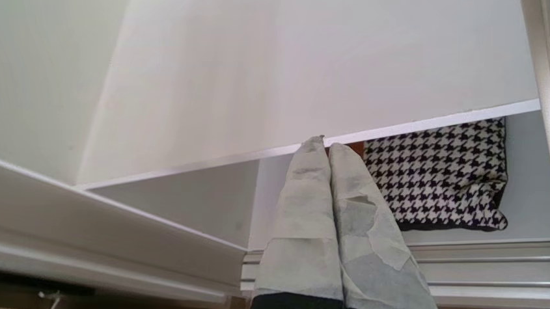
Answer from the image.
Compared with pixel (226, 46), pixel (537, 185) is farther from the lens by 12.7 cm.
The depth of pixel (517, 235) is 69.6 cm.
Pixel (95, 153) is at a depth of 66.9 cm.
